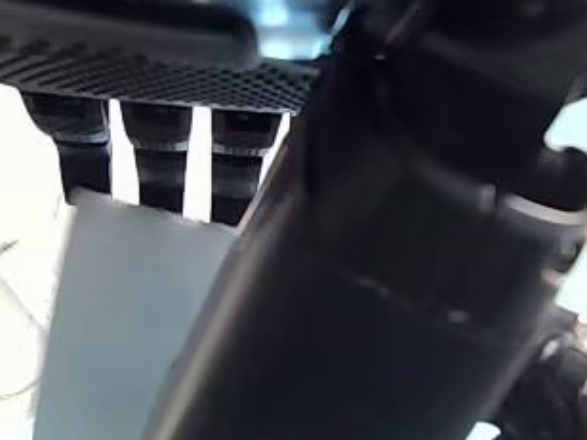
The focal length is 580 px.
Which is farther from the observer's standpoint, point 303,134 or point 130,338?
point 130,338

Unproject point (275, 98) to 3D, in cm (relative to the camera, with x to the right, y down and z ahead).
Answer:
(-0.2, -1.6, 7.5)

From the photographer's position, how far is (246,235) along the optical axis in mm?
64

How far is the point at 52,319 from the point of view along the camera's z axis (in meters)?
0.10

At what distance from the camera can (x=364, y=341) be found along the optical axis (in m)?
0.06

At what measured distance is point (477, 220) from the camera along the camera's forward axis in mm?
53

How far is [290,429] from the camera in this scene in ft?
0.20

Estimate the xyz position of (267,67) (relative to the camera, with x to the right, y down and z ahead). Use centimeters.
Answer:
(-0.3, -1.7, 6.4)

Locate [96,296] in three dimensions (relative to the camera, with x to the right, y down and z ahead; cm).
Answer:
(-3.5, 1.4, 10.0)

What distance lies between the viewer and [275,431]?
61 mm

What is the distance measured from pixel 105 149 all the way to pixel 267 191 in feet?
0.23

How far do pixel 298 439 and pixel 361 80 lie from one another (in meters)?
0.04

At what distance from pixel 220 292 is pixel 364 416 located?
0.81 inches

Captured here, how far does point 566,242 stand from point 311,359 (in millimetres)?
26

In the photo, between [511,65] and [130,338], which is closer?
[511,65]

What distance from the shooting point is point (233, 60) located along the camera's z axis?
0.192ft

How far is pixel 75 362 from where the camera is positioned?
0.317 feet

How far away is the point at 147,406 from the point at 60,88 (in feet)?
0.18

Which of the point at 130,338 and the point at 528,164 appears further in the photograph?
the point at 130,338

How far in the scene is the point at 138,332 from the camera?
0.10 meters

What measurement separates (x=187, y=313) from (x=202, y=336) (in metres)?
0.04
